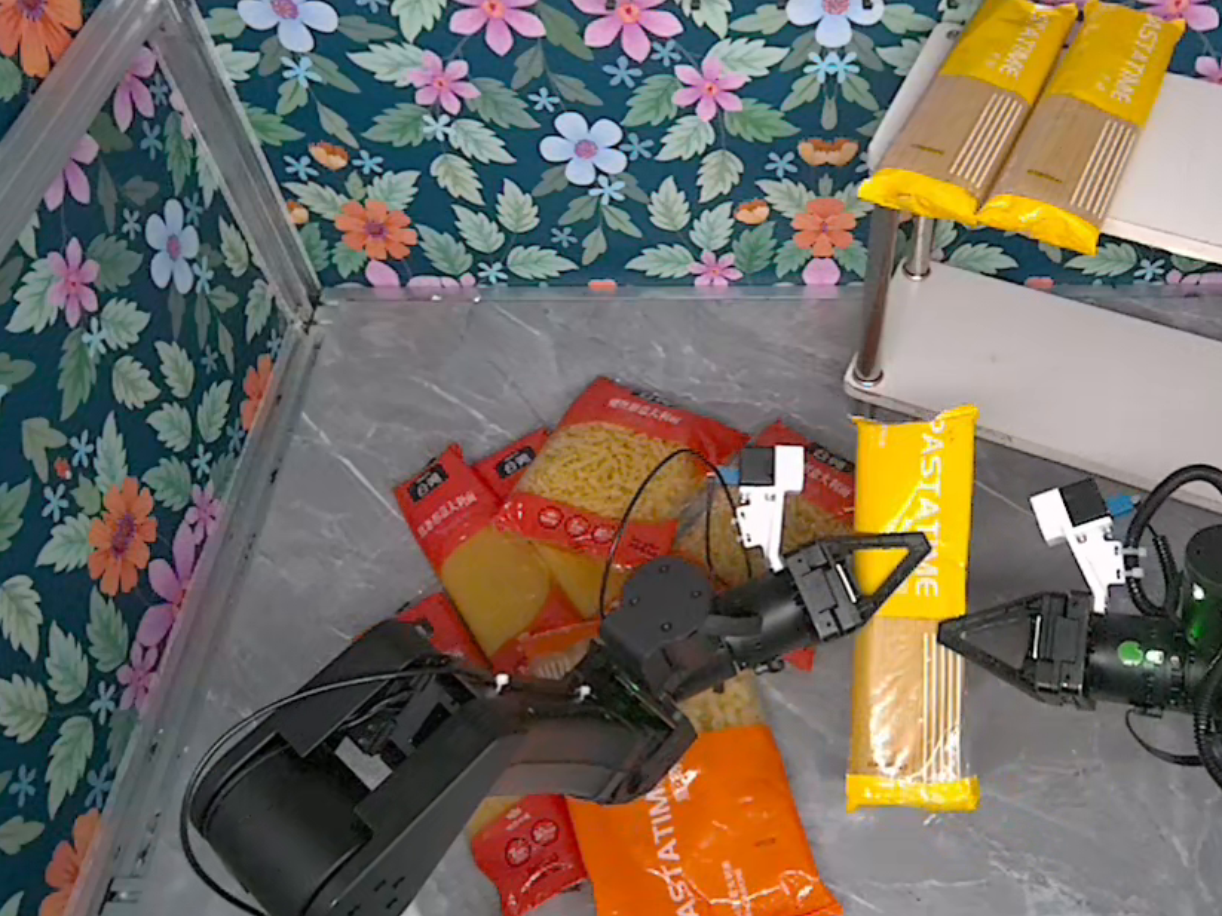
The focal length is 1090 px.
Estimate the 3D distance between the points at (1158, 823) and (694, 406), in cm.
57.5
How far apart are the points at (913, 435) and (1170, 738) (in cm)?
37.3
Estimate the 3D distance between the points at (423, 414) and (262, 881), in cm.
71.7
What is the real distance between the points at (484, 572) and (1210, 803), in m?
0.65
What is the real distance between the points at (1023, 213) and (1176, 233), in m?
0.12
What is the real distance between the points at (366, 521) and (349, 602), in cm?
8.5
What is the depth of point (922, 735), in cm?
72.6
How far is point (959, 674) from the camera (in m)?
0.73
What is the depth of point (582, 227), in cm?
120.9
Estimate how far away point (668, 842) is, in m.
0.82
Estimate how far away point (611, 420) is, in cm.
106.2
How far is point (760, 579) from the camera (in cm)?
74.9
